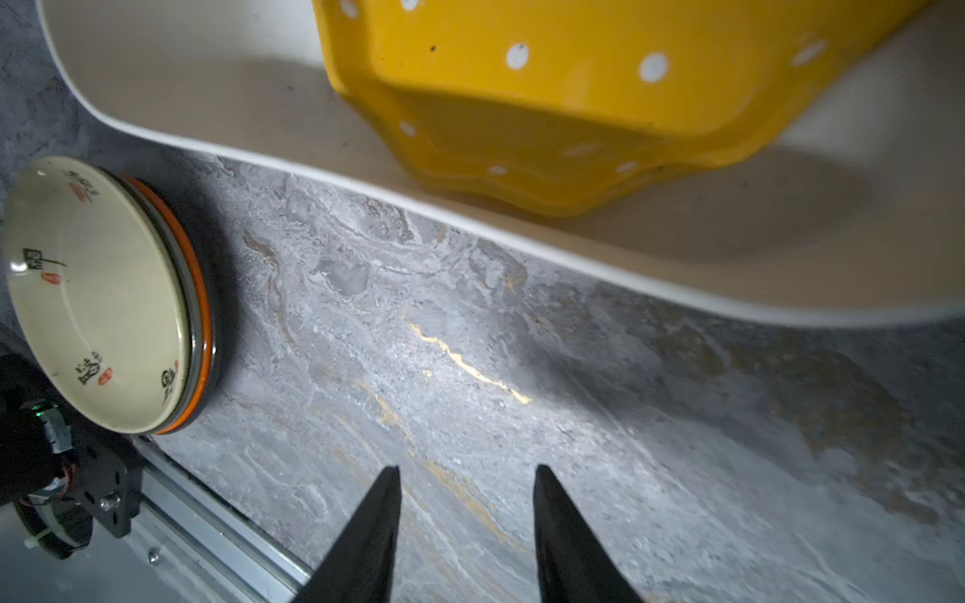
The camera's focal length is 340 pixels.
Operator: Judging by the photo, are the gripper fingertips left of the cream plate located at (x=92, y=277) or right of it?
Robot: Right
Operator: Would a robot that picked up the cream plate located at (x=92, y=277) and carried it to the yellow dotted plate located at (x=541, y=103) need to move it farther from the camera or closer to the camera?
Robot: Closer
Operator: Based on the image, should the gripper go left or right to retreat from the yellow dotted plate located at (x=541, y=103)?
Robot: Left
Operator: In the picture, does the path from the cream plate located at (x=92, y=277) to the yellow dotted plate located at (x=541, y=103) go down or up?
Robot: Up
